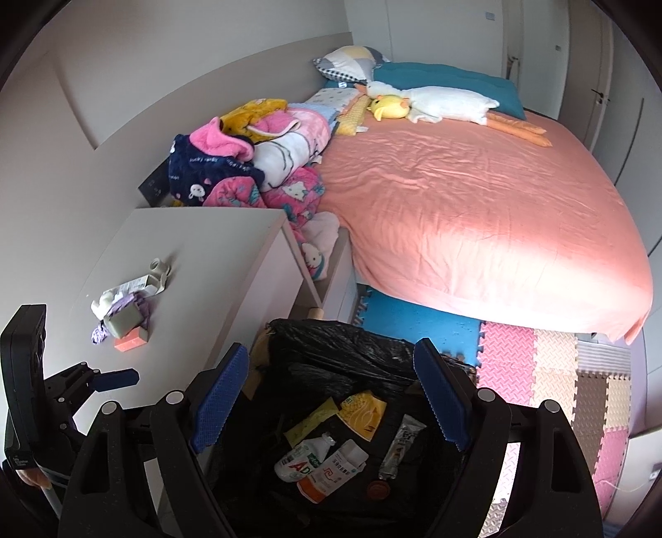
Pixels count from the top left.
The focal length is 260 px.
**Estimate the distance that separates point (x=184, y=314) and point (x=212, y=233). Give it in mm. Digits only.**
149

**Say the depth of point (x=280, y=89). Give it in mm. Digits only.**
1010

**For my depth test, please say which of point (x=265, y=421) and point (x=449, y=460) is the farther object.**
point (x=265, y=421)

**point (x=212, y=233) or point (x=184, y=314) nearer to camera**
point (x=184, y=314)

**What distance separates point (x=162, y=302) from the camera? Give it in mm. Digits only.**
326

